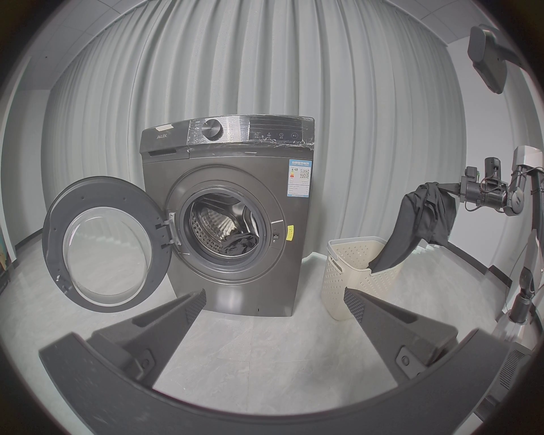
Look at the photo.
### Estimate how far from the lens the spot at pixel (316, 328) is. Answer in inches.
Depth: 23.0 inches.

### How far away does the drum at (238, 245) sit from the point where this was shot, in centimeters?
65.8 centimeters or so.

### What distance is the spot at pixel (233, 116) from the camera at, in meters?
About 0.369 meters from the camera.

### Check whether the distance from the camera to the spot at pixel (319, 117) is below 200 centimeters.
yep

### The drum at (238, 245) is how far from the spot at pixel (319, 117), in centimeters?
My estimate is 89.6 centimeters.

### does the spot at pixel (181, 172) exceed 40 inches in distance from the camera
nope

